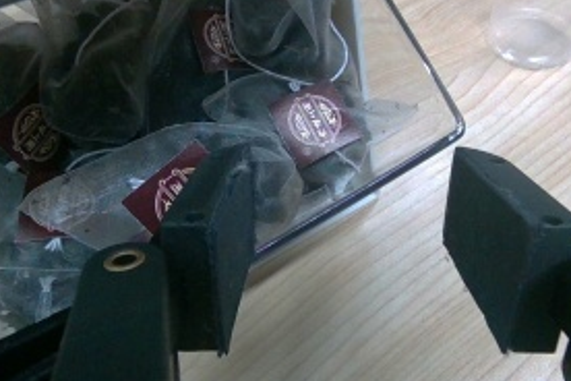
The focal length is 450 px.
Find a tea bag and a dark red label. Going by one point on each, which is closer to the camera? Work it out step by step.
Tea bag: pixel (290, 42), depth ≈ 12.8 cm
Dark red label: pixel (149, 199), depth ≈ 9.6 cm
Compare the depths: 9.6 < 12.8
Answer: dark red label
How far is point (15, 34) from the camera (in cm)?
12.0
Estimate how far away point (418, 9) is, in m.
0.278
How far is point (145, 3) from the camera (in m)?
0.128
